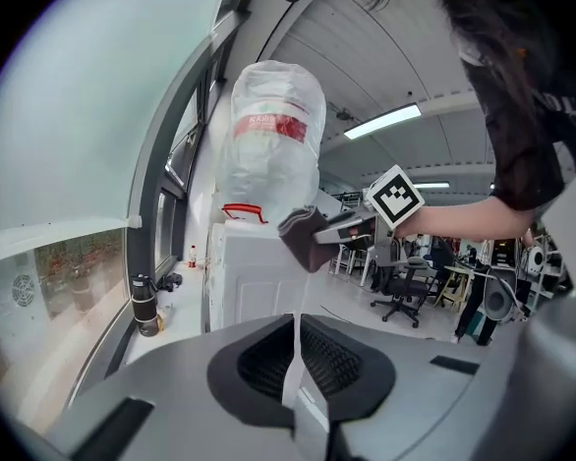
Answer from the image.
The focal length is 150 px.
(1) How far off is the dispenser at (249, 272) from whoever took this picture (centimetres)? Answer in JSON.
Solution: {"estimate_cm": 26.9}
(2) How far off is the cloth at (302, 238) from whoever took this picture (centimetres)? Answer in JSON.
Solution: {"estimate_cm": 26.8}
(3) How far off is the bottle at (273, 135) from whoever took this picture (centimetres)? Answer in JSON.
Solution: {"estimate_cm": 30.2}
